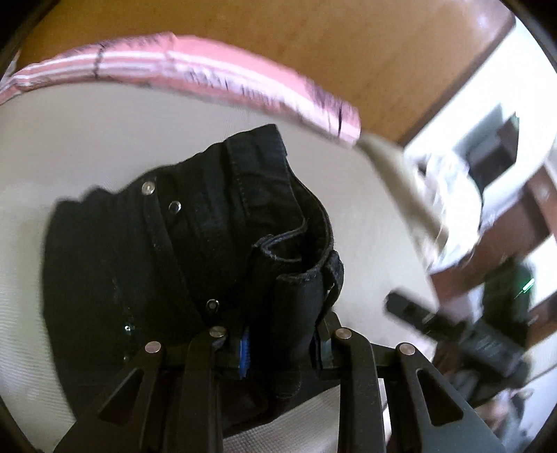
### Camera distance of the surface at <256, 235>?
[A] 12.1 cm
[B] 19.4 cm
A

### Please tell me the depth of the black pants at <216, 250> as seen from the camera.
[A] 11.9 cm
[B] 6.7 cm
A

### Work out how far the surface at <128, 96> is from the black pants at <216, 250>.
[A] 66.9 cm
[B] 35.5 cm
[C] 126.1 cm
B

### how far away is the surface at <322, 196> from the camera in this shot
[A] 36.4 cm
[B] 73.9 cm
A

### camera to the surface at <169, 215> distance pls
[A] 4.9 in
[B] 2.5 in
A

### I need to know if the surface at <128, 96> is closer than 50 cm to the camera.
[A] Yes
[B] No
A

